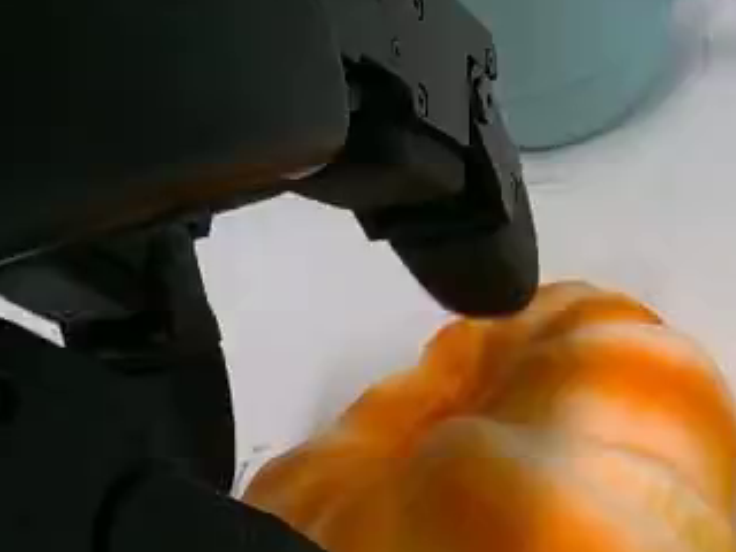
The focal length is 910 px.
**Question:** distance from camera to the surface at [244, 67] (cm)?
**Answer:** approximately 8 cm

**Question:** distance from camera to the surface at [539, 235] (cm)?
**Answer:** approximately 27 cm

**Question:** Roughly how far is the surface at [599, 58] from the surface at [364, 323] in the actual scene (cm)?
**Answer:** approximately 10 cm

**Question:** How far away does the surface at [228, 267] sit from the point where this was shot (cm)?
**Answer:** approximately 32 cm

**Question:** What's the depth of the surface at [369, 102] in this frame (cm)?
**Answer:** approximately 12 cm

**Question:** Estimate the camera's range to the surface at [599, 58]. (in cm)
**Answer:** approximately 26 cm

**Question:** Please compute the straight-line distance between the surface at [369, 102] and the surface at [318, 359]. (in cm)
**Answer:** approximately 15 cm

